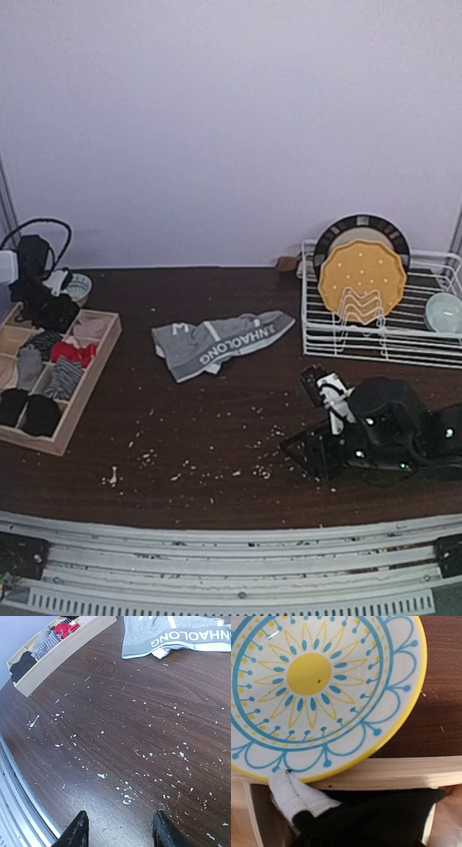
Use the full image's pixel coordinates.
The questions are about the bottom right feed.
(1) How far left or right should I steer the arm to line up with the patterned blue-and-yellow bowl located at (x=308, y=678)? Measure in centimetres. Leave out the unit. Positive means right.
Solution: -3.4
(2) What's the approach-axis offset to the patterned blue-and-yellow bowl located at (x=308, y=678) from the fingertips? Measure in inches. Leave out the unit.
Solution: 1.8
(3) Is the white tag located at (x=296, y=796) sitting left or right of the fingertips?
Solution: left
